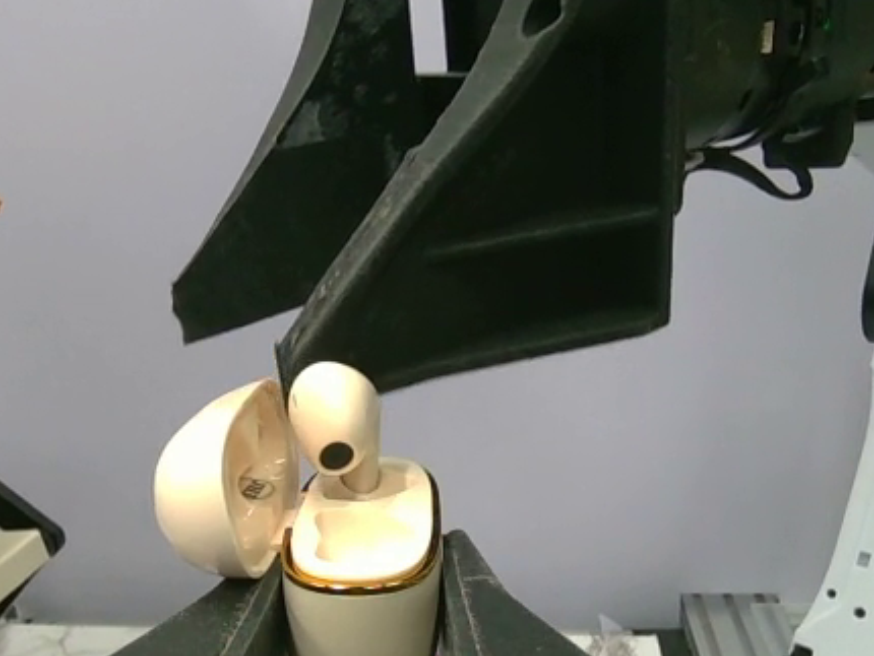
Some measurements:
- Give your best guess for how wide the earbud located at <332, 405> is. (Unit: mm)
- ~14mm
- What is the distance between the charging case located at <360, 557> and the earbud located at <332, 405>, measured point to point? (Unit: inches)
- ~1.1in
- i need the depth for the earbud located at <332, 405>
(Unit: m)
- ~0.124m
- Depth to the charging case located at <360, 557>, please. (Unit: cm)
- ~10.9cm
